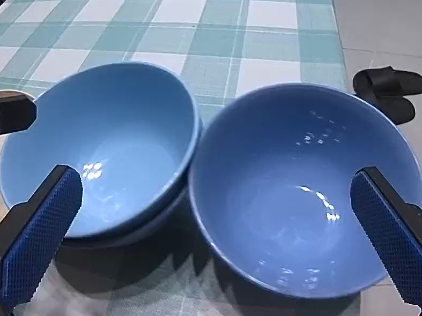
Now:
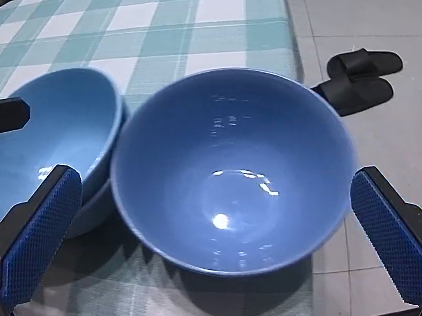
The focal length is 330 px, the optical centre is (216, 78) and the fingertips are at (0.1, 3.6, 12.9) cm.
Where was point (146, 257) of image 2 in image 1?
[197, 269]
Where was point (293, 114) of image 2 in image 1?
[363, 137]
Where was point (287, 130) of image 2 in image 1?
[351, 150]
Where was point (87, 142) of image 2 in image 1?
[136, 142]
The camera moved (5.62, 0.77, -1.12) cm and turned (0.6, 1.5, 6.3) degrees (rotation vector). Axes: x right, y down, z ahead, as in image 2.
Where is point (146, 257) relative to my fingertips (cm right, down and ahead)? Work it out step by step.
In image 1: (197, 269)
Lens distortion: too large to triangulate
Depth: about 25.2 cm
Right of the camera: about -6.1 cm
Down from the camera: about 15.6 cm
Offset = (right, down, depth) - fingertips = (-6.1, 15.6, 25.2) - (0.1, 3.6, 12.9) = (-6.2, 12.0, 12.3) cm
If I closed now, would that point be between the fingertips? no
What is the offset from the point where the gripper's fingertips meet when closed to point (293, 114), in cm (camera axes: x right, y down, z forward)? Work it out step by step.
In image 1: (363, 137)
Lens distortion: too large to triangulate
Depth: about 27.0 cm
Right of the camera: about 6.4 cm
Down from the camera: about 3.1 cm
Offset = (right, down, depth) - fingertips = (6.4, 3.1, 27.0) - (0.1, 3.6, 12.9) = (6.3, -0.5, 14.1) cm
If I closed now, would that point be between the fingertips? no
